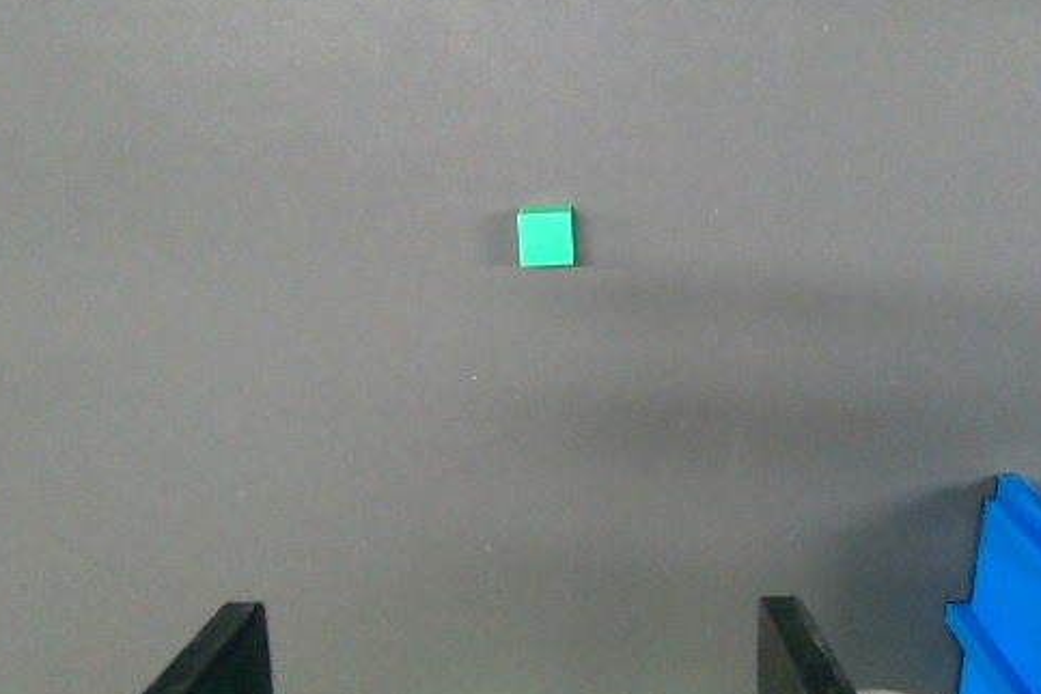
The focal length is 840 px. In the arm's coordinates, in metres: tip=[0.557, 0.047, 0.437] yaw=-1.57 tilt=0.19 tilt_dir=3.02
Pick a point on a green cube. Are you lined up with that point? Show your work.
Green cube: at (546, 227)
Going straight down, the gripper lands at: (566, 261)
Gap right in the image: about -0.013 m
Gap up in the image: about 0.024 m
Image right, in the arm's axes = (cos(yaw), sin(yaw)) = (cos(-1.57), sin(-1.57)) = (0.001, -1.000)
Image up, in the arm's axes = (-sin(yaw), cos(yaw)) = (1.000, 0.001)
Move = gap right * image right + gap up * image up = -0.013 * (0.001, -1.000) + 0.024 * (1.000, 0.001) = (0.024, 0.013) m
Target = tip + move = (0.557, 0.047) + (0.024, 0.013) = (0.581, 0.060) m
Length of the move = sqrt(0.024^2 + 0.013^2) = 0.027 m
Lined up (within 0.02 m)? 0.027 >= 0.02, so no
